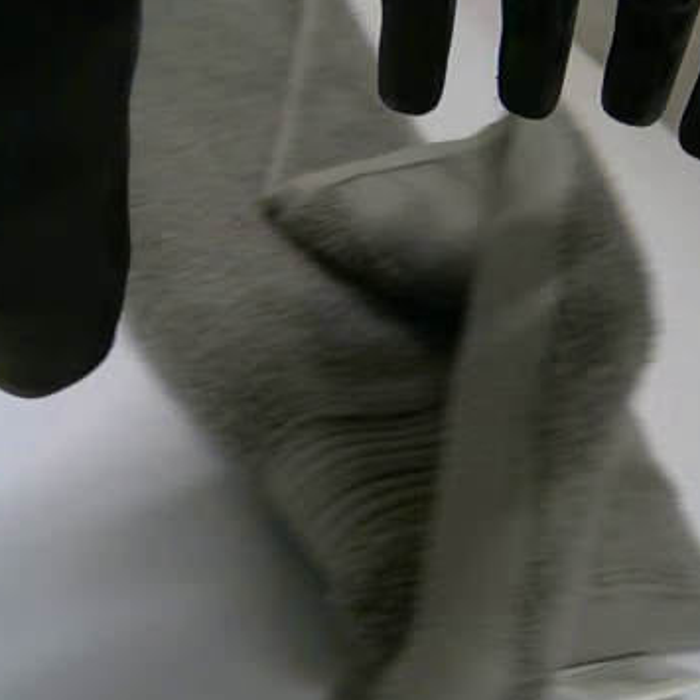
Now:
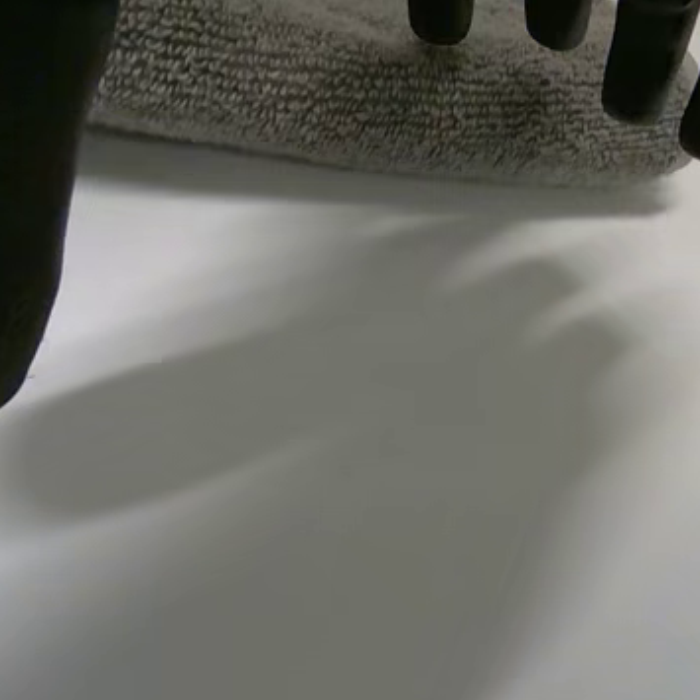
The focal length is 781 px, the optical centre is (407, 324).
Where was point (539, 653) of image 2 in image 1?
[122, 610]
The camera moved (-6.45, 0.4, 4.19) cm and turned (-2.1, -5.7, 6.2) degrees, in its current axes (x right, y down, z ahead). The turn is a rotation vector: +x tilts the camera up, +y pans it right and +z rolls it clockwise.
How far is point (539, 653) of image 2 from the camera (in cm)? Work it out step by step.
Match in image 1: (122, 610)
Lens distortion: small
Corrected for the turn = (122, 610) rotated by (2.1, 5.7, -6.2) degrees = (239, 594)
Shift in x = 239 - 539 = -300 px
Pixels from centre = 239 - 407 = -168 px
Depth = (focal length * move right - pixels from centre * move ahead) / shift = (781 * (-6.45) - (-168) * 4.19) / (-300) = (-5037.45 - (-703.92)) / (-300) = -4333.53 / (-300) = 14.4 cm
